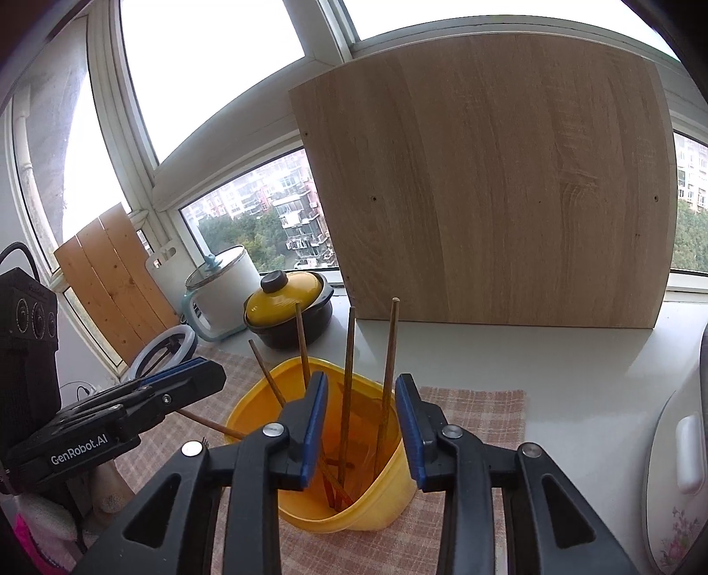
(1) distance from camera to pixel x=526, y=415?
Solution: About 25.2 cm.
(2) From this vantage point, how far off is pixel x=497, y=316?
Solution: About 37.2 cm.
(3) Depth estimate for pixel x=142, y=287, please.
Solution: About 63.2 cm.
(4) Could you estimate how far pixel x=292, y=268 is from the camera?
Solution: About 69.2 cm.
(5) Say the depth of pixel x=531, y=116.
Solution: About 20.6 cm.
(6) Between pixel x=549, y=120 and pixel x=222, y=106, which is further from where the shot was taken?
Solution: Pixel x=222, y=106.
(7) Measure the straight-line distance from pixel x=222, y=106 to pixel x=526, y=415.
Solution: About 73.9 cm.
(8) Could you tell me how far apart pixel x=292, y=268 and pixel x=497, y=316 really are?
Solution: About 51.0 cm.
